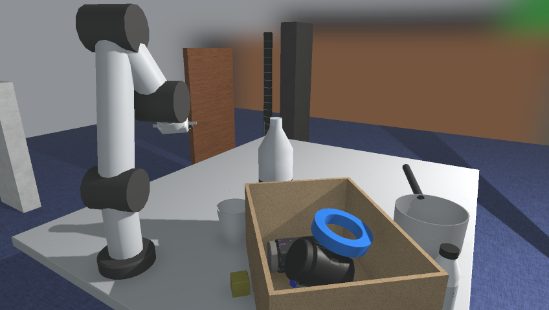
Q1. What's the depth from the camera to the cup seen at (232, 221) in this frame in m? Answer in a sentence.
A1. From the lens, the cup seen at (232, 221) is about 0.816 m away.

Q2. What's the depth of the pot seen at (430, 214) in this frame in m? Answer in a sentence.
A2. From the lens, the pot seen at (430, 214) is about 0.923 m away.

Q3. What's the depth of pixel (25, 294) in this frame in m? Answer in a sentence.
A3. From the lens, pixel (25, 294) is about 1.557 m away.

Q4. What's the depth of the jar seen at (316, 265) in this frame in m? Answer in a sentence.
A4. From the lens, the jar seen at (316, 265) is about 0.568 m away.

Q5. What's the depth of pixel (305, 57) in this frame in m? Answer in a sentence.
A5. From the lens, pixel (305, 57) is about 2.258 m away.

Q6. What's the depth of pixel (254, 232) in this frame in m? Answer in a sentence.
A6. From the lens, pixel (254, 232) is about 0.609 m away.

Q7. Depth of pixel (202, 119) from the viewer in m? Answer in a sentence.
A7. From the lens, pixel (202, 119) is about 2.264 m away.

